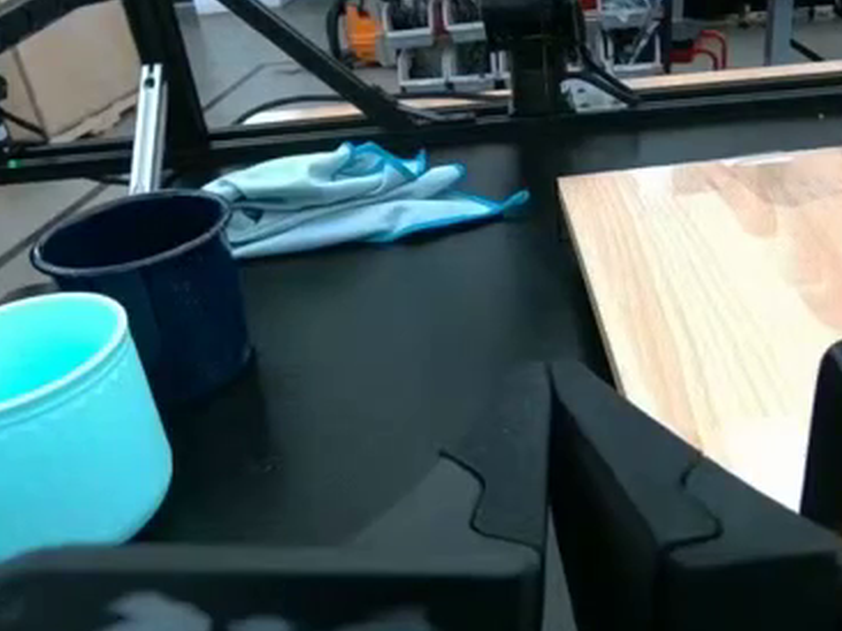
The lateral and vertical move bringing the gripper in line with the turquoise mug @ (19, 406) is 16.7 centimetres to the left and 8.0 centimetres down.
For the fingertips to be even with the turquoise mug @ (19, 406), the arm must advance 12.7 centimetres.
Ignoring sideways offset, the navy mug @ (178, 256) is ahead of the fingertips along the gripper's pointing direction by 24.5 centimetres.
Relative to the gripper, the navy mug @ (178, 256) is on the left.
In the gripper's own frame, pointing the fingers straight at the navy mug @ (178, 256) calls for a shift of 15.3 centimetres to the left and 6.8 centimetres down.
